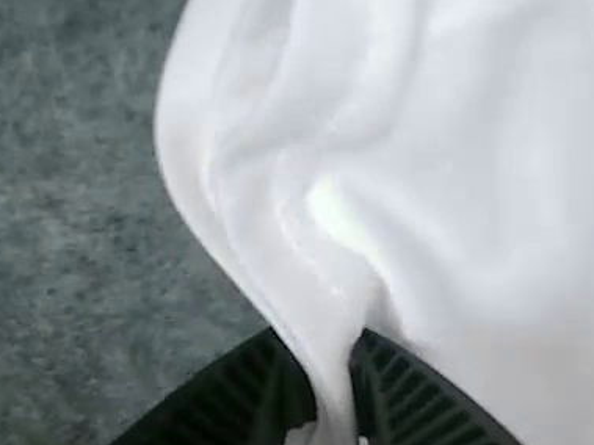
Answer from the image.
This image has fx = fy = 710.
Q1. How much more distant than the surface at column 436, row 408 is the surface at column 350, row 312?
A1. 0.026 m

